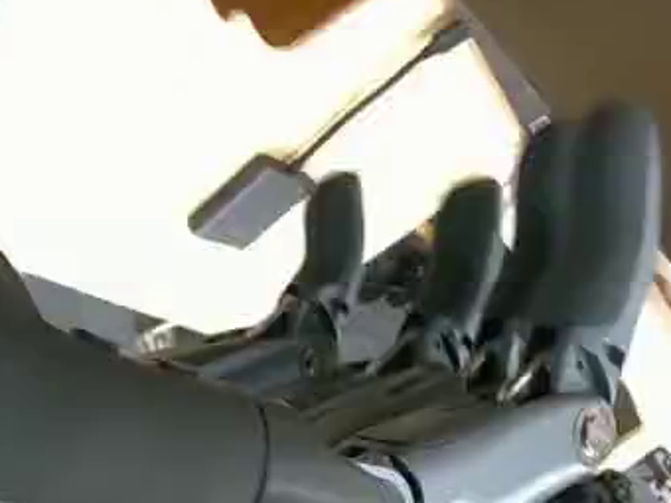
<question>Would you say pixel [8, 30] is behind pixel [423, 200], depth-wise, from the camera's view? Reply YES or NO.</question>
<answer>NO</answer>
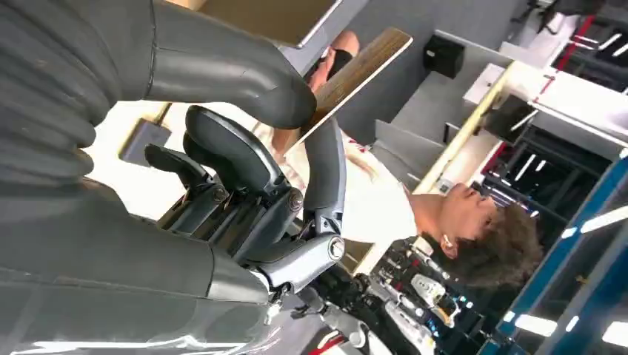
<question>Would you say pixel [138, 201] is behind pixel [475, 140], depth-wise, from the camera's view? Reply YES or NO.</question>
<answer>NO</answer>
